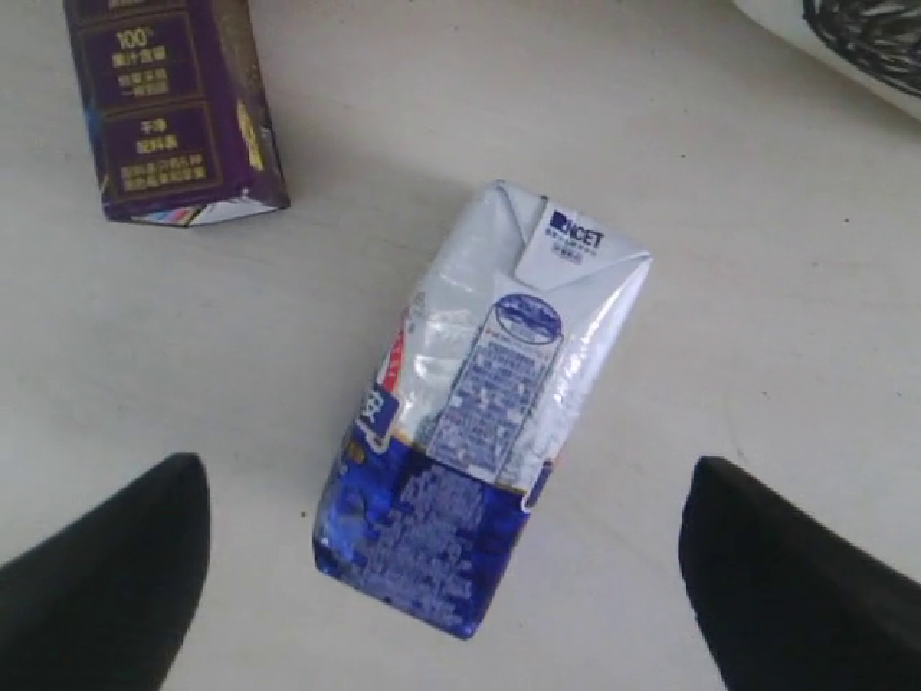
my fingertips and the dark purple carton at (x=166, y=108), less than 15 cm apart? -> Yes.
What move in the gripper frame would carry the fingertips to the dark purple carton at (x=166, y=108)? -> Left 6.4 cm, then up 6.0 cm, then forward 6.4 cm.
